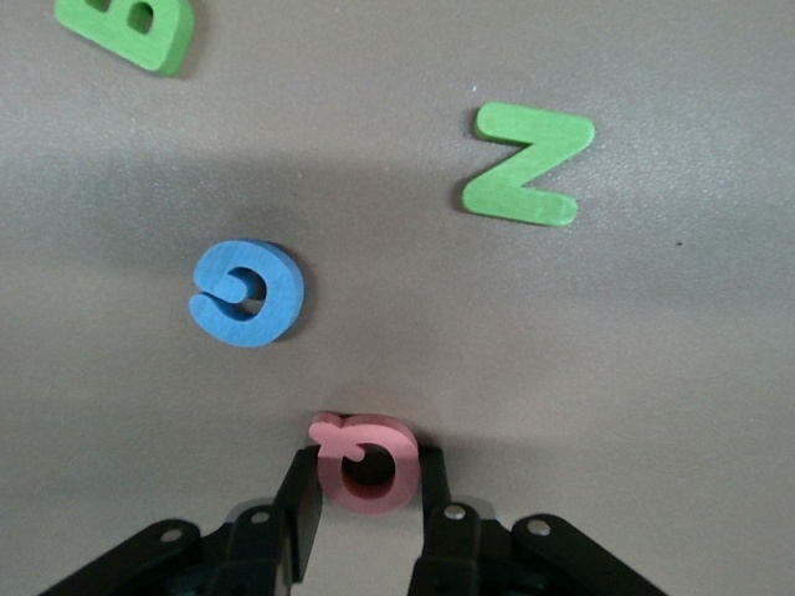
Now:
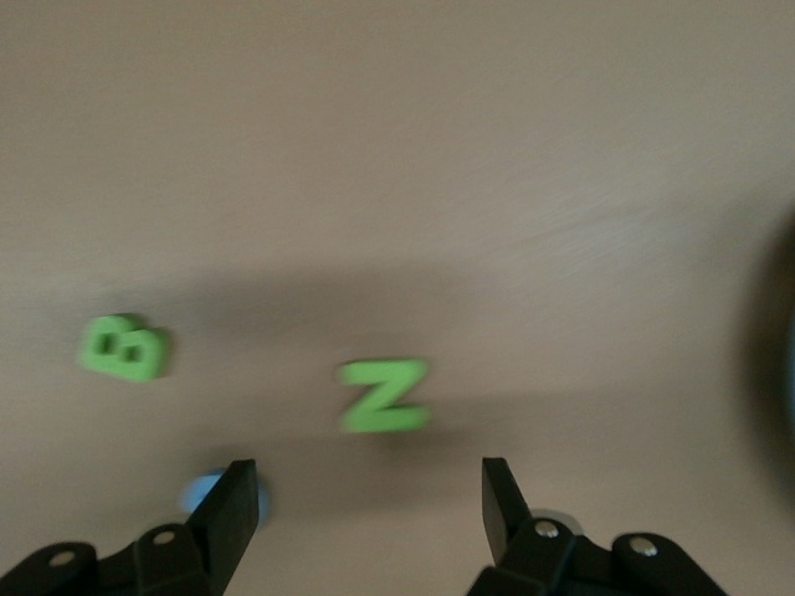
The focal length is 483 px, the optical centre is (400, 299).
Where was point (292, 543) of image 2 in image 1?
[337, 361]
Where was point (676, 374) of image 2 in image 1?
out of view
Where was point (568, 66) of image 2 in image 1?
out of view
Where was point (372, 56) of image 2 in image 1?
out of view
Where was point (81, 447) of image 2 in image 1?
[44, 165]
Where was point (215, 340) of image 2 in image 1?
[276, 30]
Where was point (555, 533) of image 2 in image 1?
on the gripper
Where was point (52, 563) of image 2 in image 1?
on the gripper
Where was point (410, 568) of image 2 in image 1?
[496, 423]
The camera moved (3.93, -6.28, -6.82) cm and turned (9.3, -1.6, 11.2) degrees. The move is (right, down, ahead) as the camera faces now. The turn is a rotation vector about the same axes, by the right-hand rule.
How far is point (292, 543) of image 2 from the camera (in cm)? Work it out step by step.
Same point in image 1: (337, 361)
Lens distortion: small
Without the rotation = (337, 361) rotated by (-9.3, 1.6, -11.2) degrees = (370, 453)
Parallax in y = 453 - 543 = -90 px
Pixels from centre = 453 - 299 = 154 px
Depth = (focal length * move down - pixels from centre * move ahead) / parallax = (483 * (-6.28) - 154 * (-6.82)) / (-90) = (-3033.24 - (-1050.28)) / (-90) = -1982.96 / (-90) = 22.0 cm
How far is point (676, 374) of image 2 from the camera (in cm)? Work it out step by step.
Same point in image 1: out of view, so can't triangulate
Depth: about 20.2 cm
